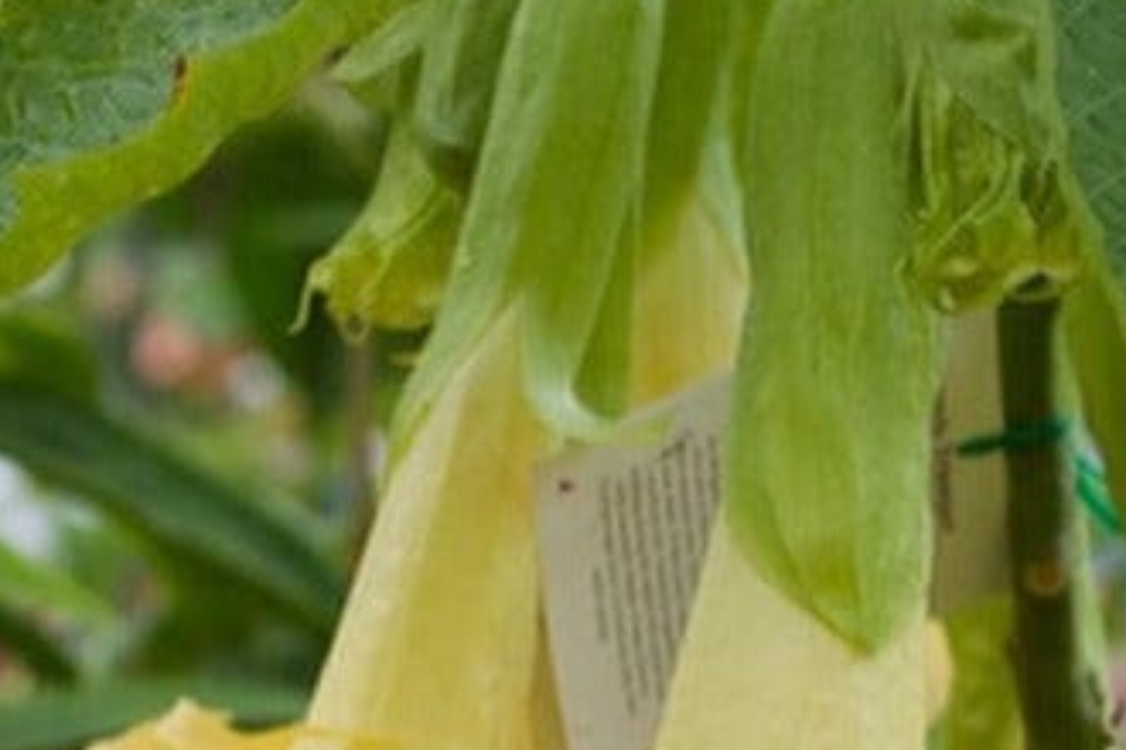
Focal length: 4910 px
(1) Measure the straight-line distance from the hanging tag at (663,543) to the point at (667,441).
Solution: about 2.2 cm
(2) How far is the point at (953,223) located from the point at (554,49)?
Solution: about 13.9 cm
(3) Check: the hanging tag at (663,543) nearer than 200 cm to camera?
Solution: yes
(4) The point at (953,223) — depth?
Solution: about 89.6 cm
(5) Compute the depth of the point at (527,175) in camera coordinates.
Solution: about 100.1 cm
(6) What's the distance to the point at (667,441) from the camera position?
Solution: about 101.6 cm
